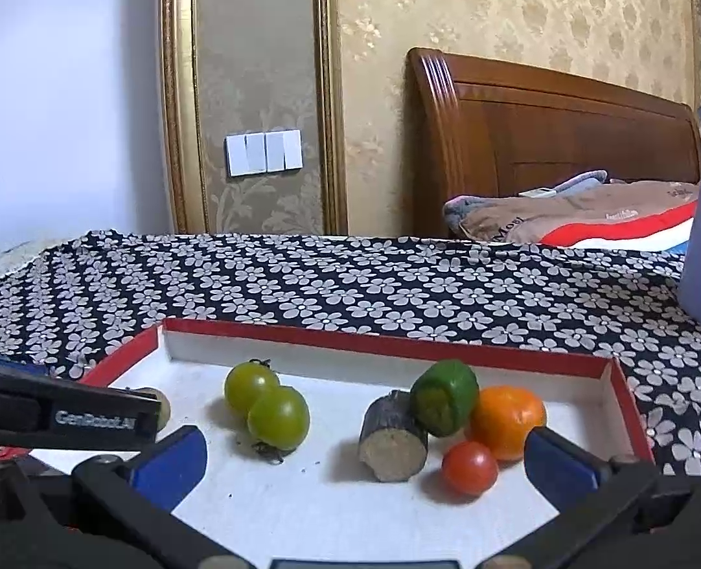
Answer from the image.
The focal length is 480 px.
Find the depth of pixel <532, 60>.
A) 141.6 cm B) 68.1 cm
A) 141.6 cm

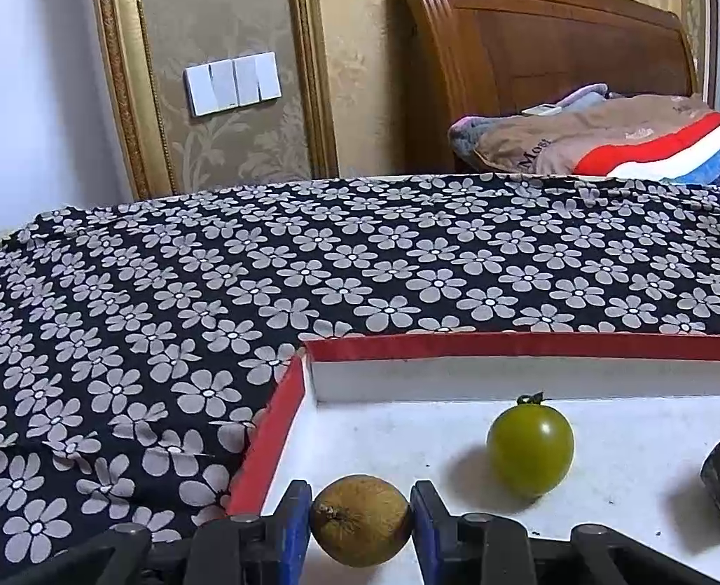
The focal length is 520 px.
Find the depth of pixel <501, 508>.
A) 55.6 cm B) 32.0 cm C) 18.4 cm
C) 18.4 cm

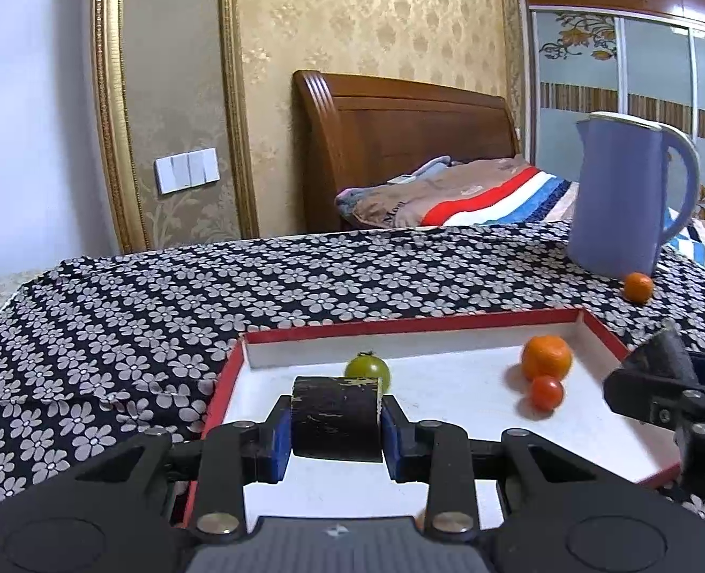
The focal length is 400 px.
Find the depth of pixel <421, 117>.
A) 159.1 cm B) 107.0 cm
A) 159.1 cm

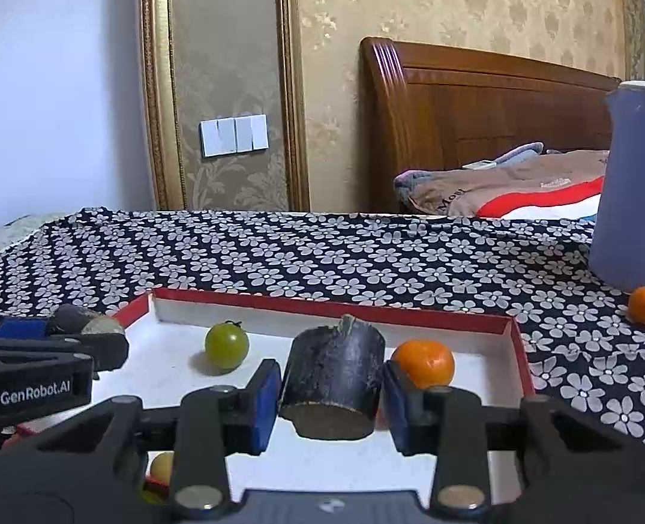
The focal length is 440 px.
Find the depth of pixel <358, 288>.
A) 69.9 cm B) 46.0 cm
B) 46.0 cm

